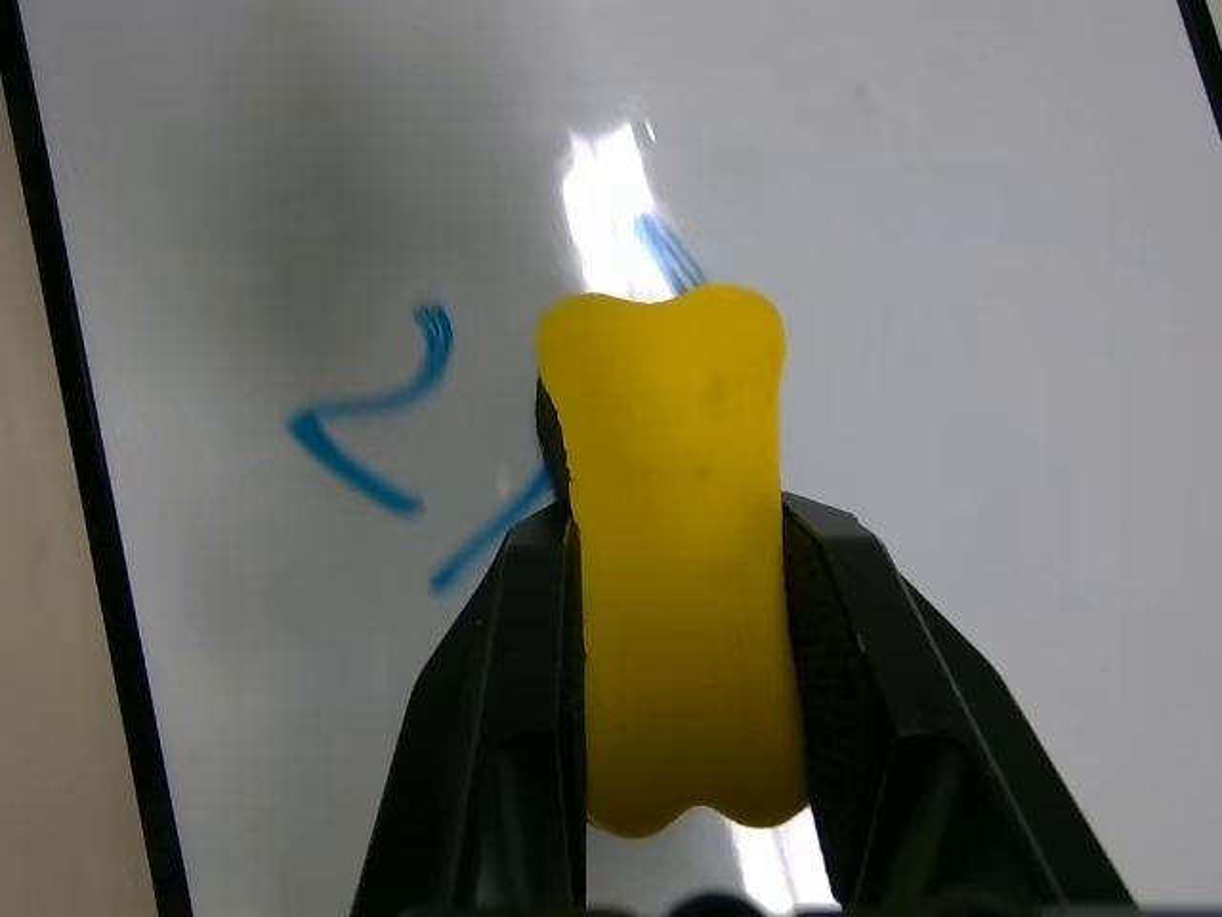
At full length, the eraser measures close to 0.058 meters.
For the eraser, the width is 0.023 meters.
Of the pair the eraser and the drawings, the one farther out is the drawings.
